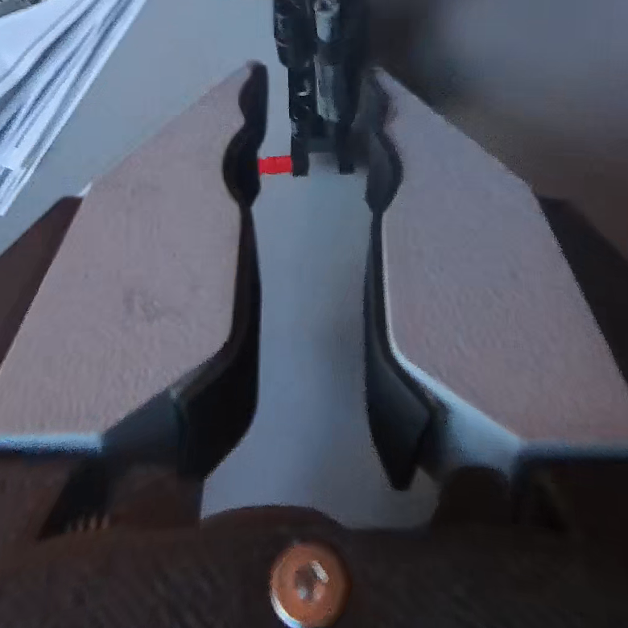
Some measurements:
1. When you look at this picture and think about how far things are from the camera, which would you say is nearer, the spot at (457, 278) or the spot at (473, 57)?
spot at (457, 278)
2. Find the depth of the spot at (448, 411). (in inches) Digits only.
2.8
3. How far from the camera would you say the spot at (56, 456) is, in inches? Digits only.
2.7
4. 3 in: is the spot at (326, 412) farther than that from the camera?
Yes
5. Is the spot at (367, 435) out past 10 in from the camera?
No
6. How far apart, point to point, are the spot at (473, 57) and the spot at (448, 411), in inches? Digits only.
5.1
